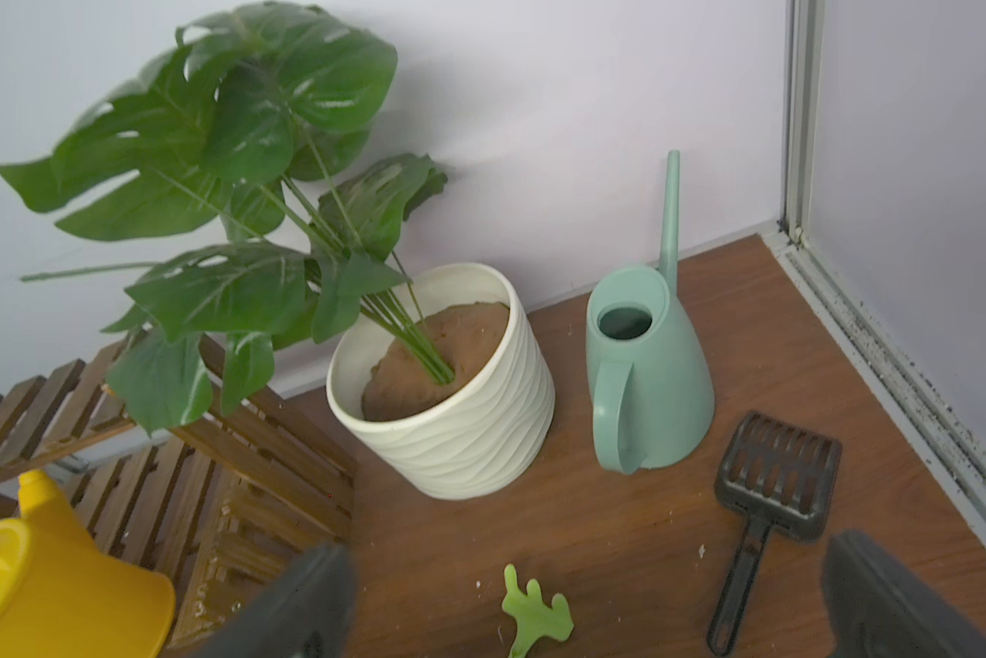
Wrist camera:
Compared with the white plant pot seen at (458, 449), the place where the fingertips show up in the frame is lower.
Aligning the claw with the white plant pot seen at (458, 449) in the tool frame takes 106 mm to the left and 251 mm down.
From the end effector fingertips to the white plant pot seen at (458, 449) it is 398 mm.
